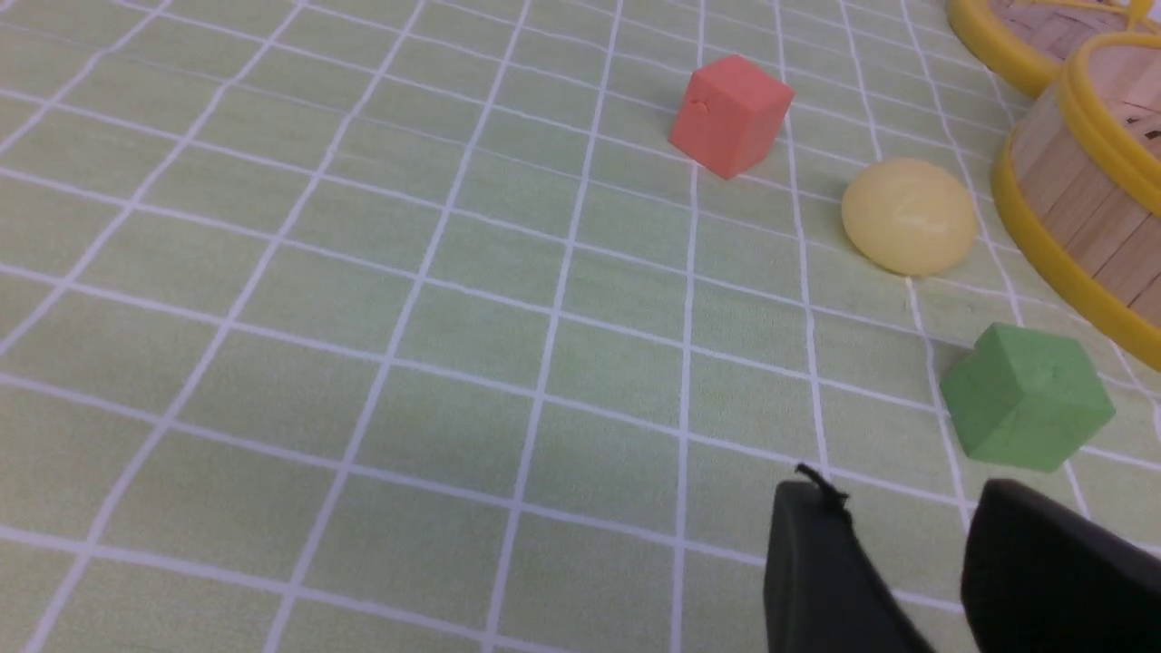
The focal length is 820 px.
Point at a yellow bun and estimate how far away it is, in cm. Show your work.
Pixel: (909, 211)
Edge pixels: (854, 180), (966, 254)
Apparent span = √((966 - 854)² + (254 - 180)²) = 134 px
Actual span ≈ 5.4 cm
Depth = focal length × actual span / apparent span = 820 × 5.4 / 134 = 33.0 cm
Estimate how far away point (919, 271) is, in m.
0.34
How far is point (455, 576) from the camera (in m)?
0.21
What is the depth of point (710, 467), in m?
0.25
